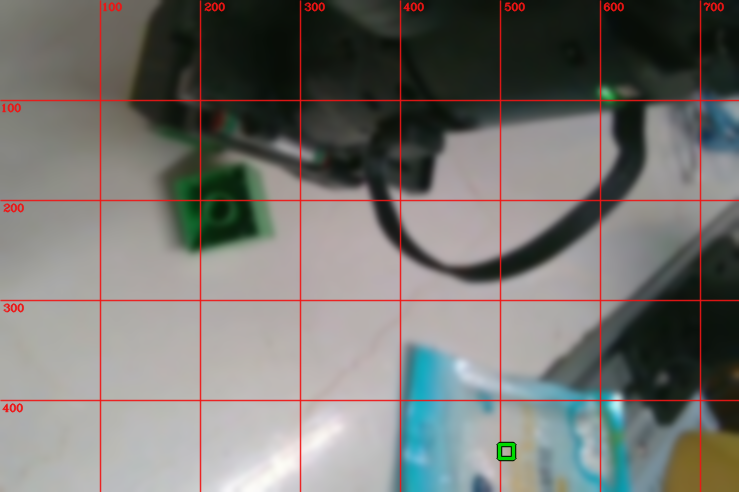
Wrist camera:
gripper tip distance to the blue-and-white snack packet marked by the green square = 29 cm.
